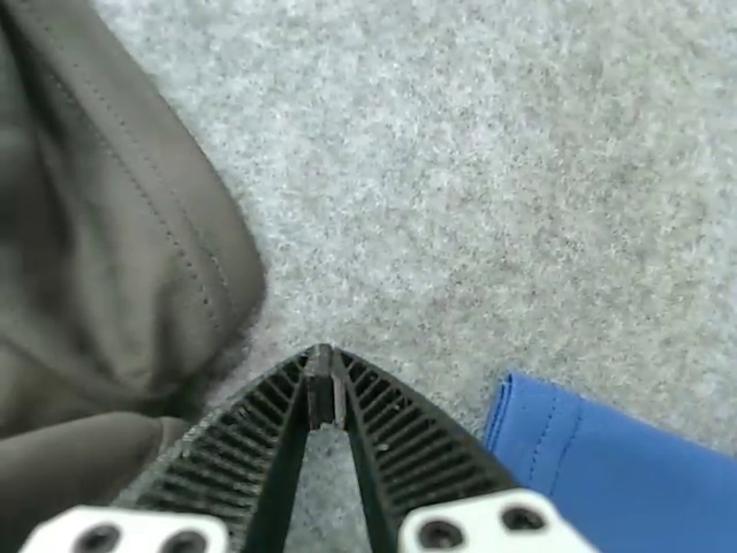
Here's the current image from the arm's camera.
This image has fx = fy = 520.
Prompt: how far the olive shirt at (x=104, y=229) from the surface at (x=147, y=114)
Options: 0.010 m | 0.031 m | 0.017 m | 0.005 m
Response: 0.031 m

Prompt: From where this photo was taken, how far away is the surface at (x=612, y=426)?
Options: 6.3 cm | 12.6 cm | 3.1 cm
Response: 12.6 cm

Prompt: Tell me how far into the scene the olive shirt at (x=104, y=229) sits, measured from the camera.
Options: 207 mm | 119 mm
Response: 119 mm

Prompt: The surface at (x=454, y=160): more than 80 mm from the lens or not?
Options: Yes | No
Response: Yes

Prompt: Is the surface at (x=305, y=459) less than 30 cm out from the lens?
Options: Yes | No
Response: Yes

